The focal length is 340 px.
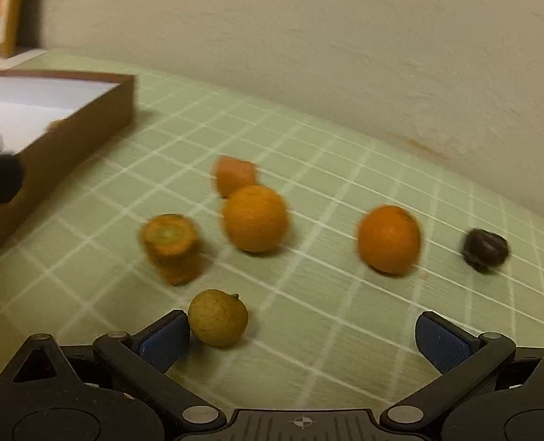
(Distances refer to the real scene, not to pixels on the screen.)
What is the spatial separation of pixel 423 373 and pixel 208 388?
0.354 feet

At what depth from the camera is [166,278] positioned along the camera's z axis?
17.9 cm

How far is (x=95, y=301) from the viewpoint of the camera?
163 mm

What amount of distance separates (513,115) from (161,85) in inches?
16.08

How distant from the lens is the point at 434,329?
11.2 cm

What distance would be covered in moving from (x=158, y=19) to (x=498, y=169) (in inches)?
19.58

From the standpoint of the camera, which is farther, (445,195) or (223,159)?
(445,195)

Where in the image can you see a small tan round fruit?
[218, 317]

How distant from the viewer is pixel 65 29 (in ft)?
1.71

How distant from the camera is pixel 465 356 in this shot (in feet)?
0.29

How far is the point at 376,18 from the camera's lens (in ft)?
1.05

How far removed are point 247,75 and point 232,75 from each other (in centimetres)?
2.3

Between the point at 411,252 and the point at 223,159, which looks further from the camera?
the point at 223,159

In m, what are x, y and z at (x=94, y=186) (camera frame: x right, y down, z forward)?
(-0.131, -0.025, 0.234)

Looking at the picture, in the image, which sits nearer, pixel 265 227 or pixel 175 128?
pixel 265 227

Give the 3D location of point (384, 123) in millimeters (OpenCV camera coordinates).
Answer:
(128, -113, 380)

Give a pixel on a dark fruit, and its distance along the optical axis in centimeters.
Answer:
[484, 249], 21.3 centimeters

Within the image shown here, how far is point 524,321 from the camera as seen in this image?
190 mm

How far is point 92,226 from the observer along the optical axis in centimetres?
20.4
